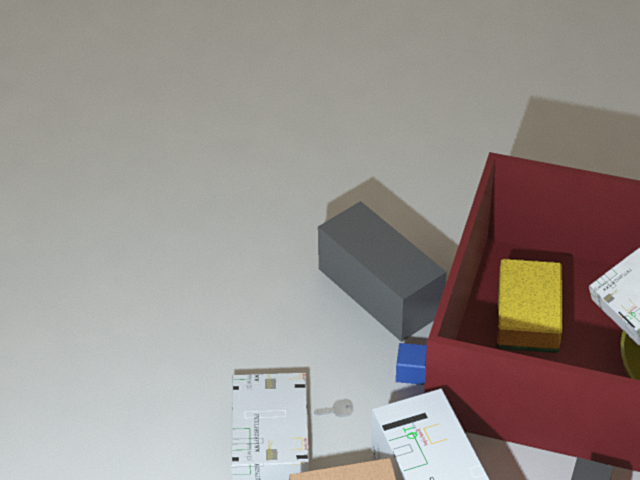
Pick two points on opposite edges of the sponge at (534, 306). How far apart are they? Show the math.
Real span ≈ 6.2 cm
Endpoints: (498, 305), (561, 307)
Span in pixels = √((561 - 498)² + (307 - 305)²) = 63 px
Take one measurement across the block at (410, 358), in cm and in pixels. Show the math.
Real span ≈ 3.8 cm
Endpoints: (409, 383), (412, 344)
Span in pixels = √((412 - 409)² + (383 - 344)²) = 39 px
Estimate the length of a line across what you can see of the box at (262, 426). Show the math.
Real span ≈ 7.0 cm
Endpoints: (232, 426), (307, 426)
Span in pixels = 307 - 232 = 75 px
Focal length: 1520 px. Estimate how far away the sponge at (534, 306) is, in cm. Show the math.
Distance from the camera = focal length · real span / span in pixels = 1520 · 6.2 / 63 = 149.6 cm
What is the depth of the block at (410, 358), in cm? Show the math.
Distance from the camera = focal length · real span / span in pixels = 1520 · 3.8 / 39 = 148.1 cm
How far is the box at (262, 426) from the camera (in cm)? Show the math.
Distance from the camera = focal length · real span / span in pixels = 1520 · 7.0 / 75 = 141.9 cm
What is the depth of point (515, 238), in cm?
159.7
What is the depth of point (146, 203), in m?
1.66
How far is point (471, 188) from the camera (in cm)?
166.8
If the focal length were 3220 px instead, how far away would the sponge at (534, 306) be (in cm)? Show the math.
Distance from the camera = focal length · real span / span in pixels = 3220 · 6.2 / 63 = 316.9 cm
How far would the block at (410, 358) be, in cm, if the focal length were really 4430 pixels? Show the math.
Distance from the camera = focal length · real span / span in pixels = 4430 · 3.8 / 39 = 431.6 cm
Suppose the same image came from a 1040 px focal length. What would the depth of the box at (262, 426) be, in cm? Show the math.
Distance from the camera = focal length · real span / span in pixels = 1040 · 7.0 / 75 = 97.1 cm
